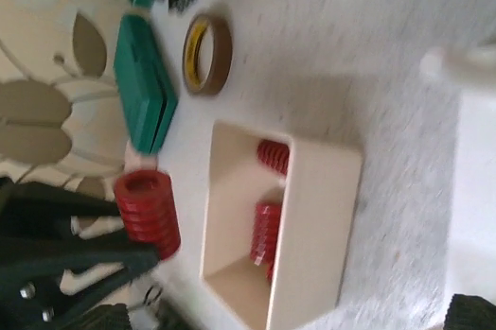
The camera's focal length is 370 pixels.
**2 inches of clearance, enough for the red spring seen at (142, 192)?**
Yes.

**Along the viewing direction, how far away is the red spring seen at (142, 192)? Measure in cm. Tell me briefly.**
The distance from the camera to the red spring seen at (142, 192) is 18.0 centimeters.

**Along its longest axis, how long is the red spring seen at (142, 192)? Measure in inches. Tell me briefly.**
Physically, the red spring seen at (142, 192) is about 1.5 inches in length.

